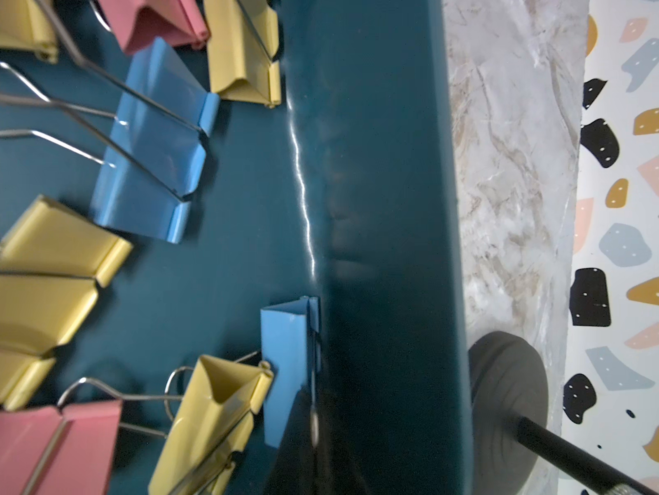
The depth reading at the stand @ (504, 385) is 7.6 in.
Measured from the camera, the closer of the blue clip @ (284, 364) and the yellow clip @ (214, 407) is the yellow clip.
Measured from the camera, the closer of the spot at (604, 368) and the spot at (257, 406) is the spot at (257, 406).
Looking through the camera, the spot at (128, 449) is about 3.6 in away.
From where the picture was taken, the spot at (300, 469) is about 2.5 in away.
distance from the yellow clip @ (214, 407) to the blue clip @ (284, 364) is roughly 1.1 in
